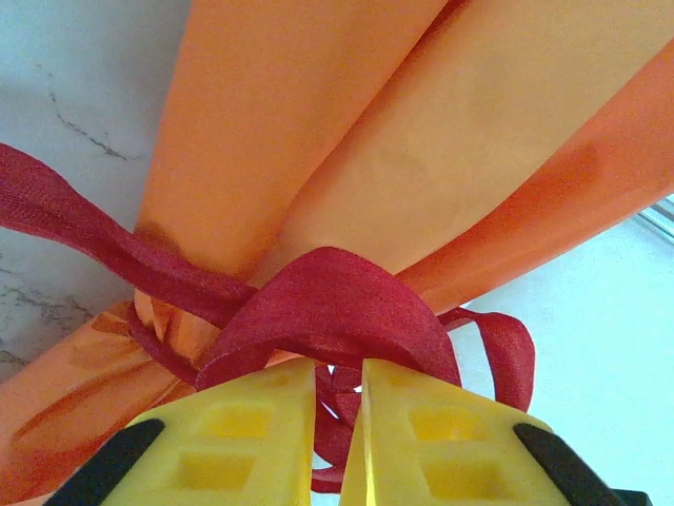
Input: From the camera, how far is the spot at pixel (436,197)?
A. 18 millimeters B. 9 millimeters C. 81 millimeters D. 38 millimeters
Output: C.
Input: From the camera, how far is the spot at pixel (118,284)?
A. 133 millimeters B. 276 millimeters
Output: A.
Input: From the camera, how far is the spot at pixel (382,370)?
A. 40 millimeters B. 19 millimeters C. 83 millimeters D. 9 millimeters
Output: C.
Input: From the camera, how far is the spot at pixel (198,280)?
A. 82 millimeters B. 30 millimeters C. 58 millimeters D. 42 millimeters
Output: A.
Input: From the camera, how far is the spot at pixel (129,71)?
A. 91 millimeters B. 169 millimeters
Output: A.
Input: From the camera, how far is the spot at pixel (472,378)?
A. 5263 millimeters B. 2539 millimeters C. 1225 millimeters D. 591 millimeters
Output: D.
